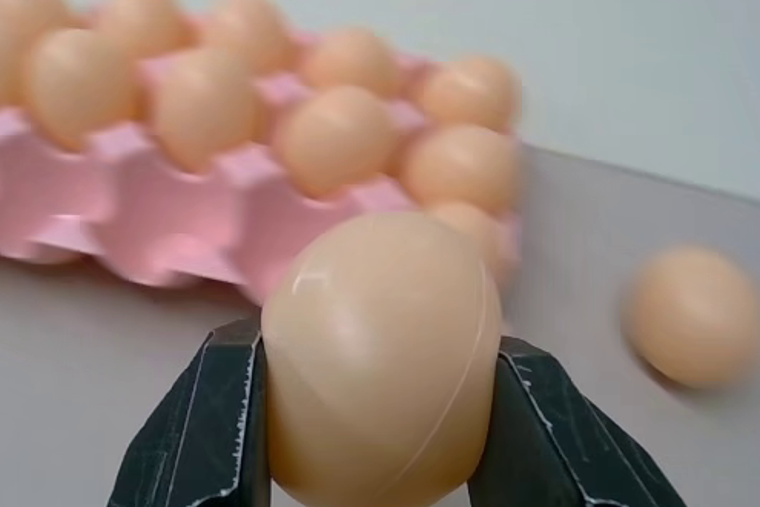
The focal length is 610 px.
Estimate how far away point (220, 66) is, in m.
0.230
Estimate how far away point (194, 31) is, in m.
0.265
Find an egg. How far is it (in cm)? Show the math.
Location: (381, 321)
Edges: (267, 372), (495, 360)
Apparent size = sqrt((495 - 267)^2 + (372 - 360)^2) = 228 px
Physical size: about 3.0 cm
Depth = focal length * physical size / apparent size = 610 * 3.0 / 228 = 8.0 cm
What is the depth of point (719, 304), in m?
0.198
